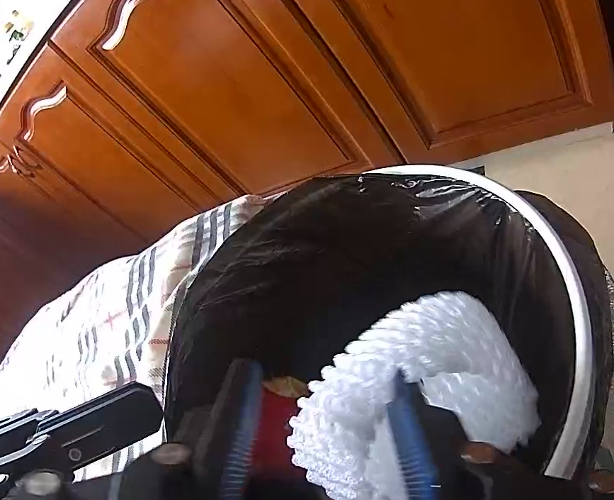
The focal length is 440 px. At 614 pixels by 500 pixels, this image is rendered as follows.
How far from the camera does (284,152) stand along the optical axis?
2.738 ft

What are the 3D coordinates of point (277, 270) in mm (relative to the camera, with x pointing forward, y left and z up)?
(231, 16, -11)

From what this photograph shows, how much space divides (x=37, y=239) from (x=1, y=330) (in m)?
0.342

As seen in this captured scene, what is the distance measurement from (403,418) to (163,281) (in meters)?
0.238

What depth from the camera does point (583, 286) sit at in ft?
0.367

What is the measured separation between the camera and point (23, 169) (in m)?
1.009

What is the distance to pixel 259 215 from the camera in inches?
8.75

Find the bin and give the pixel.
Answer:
[582,310]

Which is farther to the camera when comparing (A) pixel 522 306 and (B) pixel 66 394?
(B) pixel 66 394

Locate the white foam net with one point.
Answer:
(419, 360)

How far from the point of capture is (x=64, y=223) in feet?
3.906

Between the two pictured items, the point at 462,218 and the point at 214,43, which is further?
the point at 214,43

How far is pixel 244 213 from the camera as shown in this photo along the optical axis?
1.072 ft

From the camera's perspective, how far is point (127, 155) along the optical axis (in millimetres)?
908

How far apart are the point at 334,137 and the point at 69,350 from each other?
0.592 meters

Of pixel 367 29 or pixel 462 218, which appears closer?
pixel 462 218

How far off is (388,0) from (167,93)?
43.4cm

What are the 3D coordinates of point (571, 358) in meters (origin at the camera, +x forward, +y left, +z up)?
(0.115, -0.082, -0.033)

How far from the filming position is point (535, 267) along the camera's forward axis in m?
0.151
